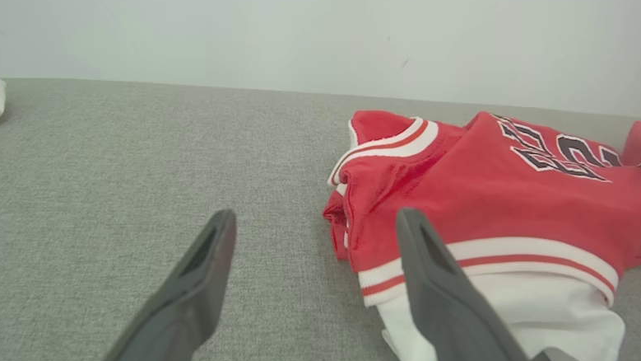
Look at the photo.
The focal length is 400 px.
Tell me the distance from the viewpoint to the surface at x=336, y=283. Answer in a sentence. The camera sees the surface at x=336, y=283 at a depth of 21.5 centimeters.
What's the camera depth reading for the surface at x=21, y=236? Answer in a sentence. In camera coordinates, the surface at x=21, y=236 has a depth of 21.8 centimeters.
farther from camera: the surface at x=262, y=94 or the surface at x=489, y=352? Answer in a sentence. Of the pair the surface at x=262, y=94 and the surface at x=489, y=352, the one farther out is the surface at x=262, y=94.
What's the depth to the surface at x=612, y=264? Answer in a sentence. As far as I can tell, the surface at x=612, y=264 is 20.8 centimeters from the camera.
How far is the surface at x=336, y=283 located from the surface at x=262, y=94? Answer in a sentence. Taking depth into account, the surface at x=336, y=283 and the surface at x=262, y=94 are 27.7 centimeters apart.
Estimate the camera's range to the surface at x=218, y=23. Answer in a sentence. The range from the camera to the surface at x=218, y=23 is 59.2 centimeters.
